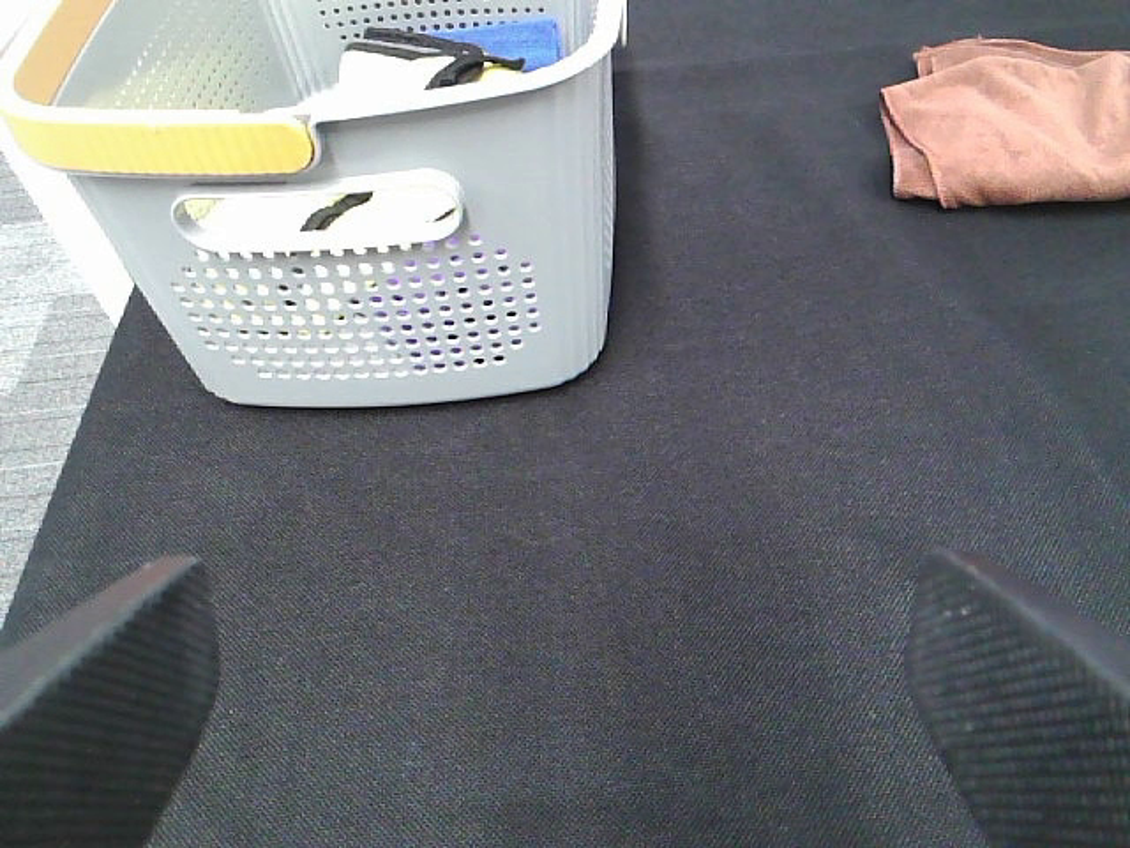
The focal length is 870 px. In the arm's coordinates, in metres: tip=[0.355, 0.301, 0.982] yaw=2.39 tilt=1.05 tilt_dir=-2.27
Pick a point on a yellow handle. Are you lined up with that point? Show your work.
Yellow handle: pixel (161, 143)
Going straight down, the gripper lands: below the picture
Gap right in the picture ≈ -0.140 m
Gap up in the picture ≈ 0.203 m
Picture right, in the arm's axes = (cos(yaw), sin(yaw)) = (cos(2.39), sin(2.39)) = (-0.731, 0.683)
Picture up, in the arm's axes = (-sin(yaw), cos(yaw)) = (-0.683, -0.731)
Move = gap right * picture right + gap up * picture up = -0.140 * (-0.731, 0.683) + 0.203 * (-0.683, -0.731) = (-0.036, -0.244) m
Goal = tip + move = (0.355, 0.301) + (-0.036, -0.244) = (0.319, 0.057) m
Distance to move = sqrt((-0.036)^2 + (-0.244)^2) = 0.247 m
Lined up (within 0.02 m)? 0.247 >= 0.02, so no
